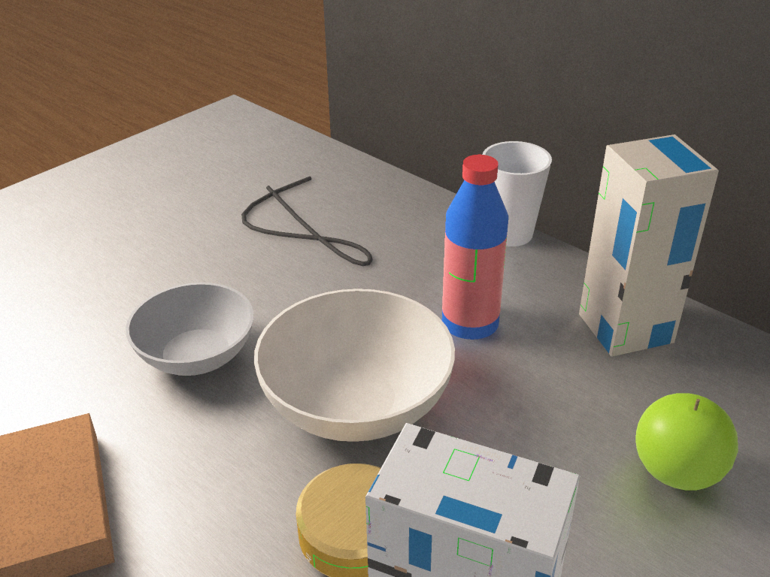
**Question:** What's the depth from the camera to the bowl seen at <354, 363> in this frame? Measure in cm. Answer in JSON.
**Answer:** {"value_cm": 78.4}

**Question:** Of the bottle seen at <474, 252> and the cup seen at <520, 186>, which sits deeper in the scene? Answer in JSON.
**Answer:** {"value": "cup"}

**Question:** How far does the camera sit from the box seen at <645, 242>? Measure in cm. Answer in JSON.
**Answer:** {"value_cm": 72.1}

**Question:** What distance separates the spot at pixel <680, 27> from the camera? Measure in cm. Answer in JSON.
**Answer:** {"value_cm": 95.1}

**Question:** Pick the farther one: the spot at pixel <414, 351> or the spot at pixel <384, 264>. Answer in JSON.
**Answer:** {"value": "spot at pixel <384, 264>"}

